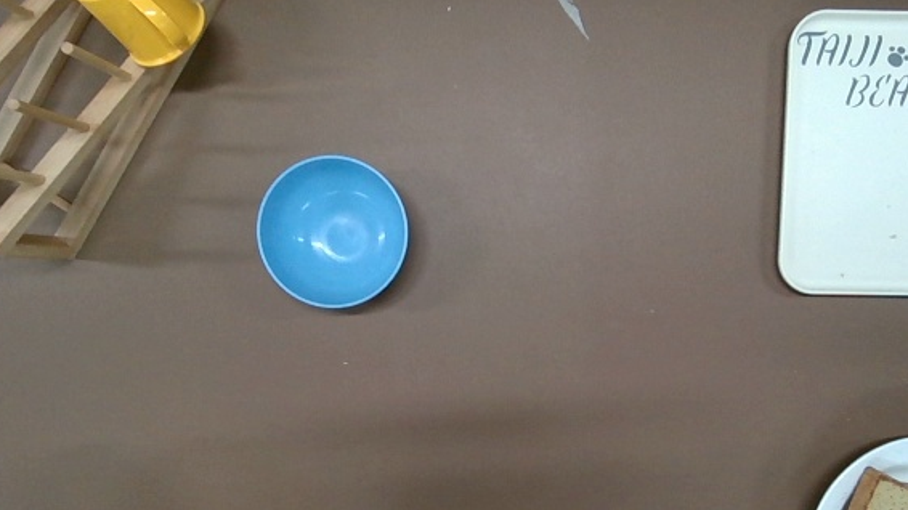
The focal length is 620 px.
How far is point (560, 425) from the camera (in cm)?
60.9
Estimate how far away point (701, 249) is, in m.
0.597
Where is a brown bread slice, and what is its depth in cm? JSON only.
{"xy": [887, 507], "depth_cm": 57.6}
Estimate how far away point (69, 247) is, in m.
0.588
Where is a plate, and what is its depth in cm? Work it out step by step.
Pixel: (892, 201)
Endpoints: (890, 293), (894, 11)
Span in the image = sqrt((894 - 890)**2 + (293 - 11)**2) = 282 px
Real span ~ 26.5 cm
Distance from the camera = focal length * real span / span in the image = 620 * 26.5 / 282 = 58.3 cm
